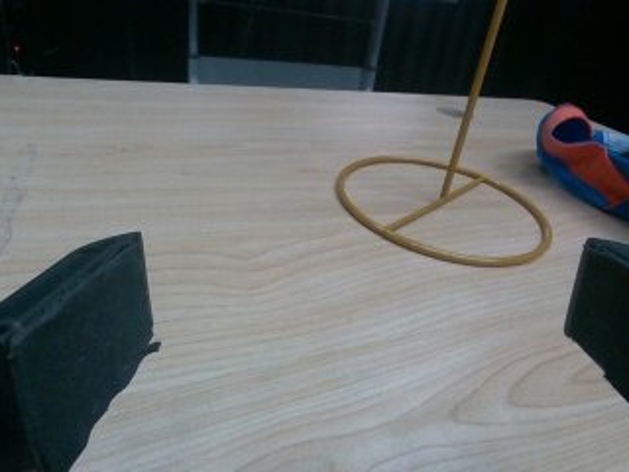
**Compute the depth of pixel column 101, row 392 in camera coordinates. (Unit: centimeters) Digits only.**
7.1

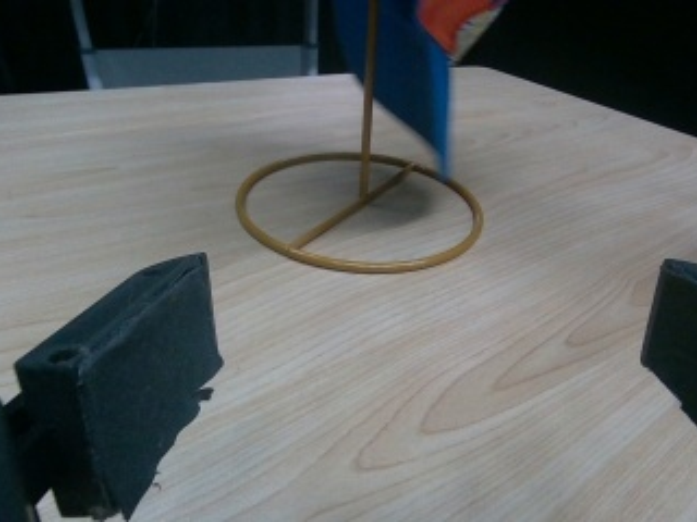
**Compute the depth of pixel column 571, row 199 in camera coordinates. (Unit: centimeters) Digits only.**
34.5

